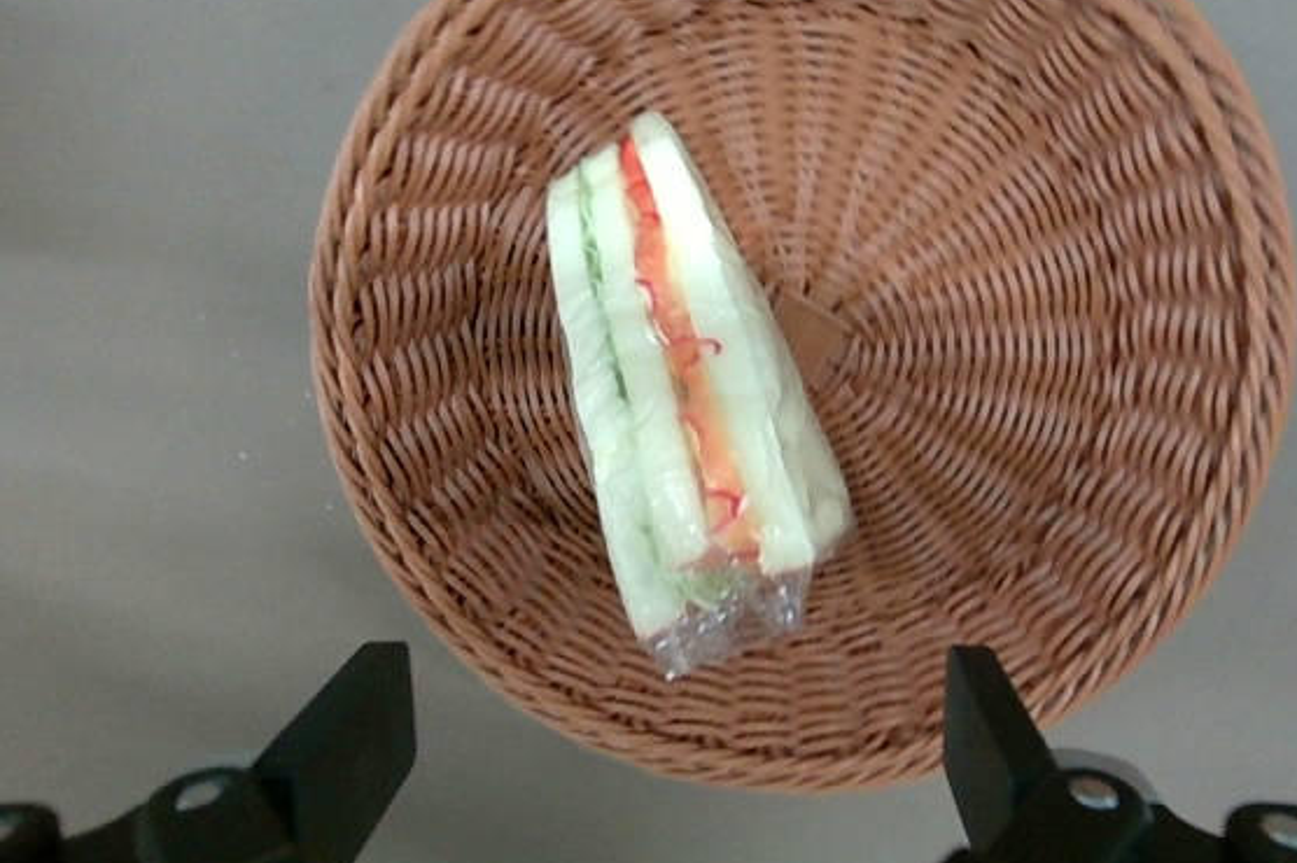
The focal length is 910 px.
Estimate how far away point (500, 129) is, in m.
0.28
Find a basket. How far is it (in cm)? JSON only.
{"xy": [1050, 215], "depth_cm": 29.7}
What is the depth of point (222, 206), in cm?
31.5
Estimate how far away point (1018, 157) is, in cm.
29.3
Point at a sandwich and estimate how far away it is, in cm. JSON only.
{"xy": [689, 393], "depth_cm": 22.3}
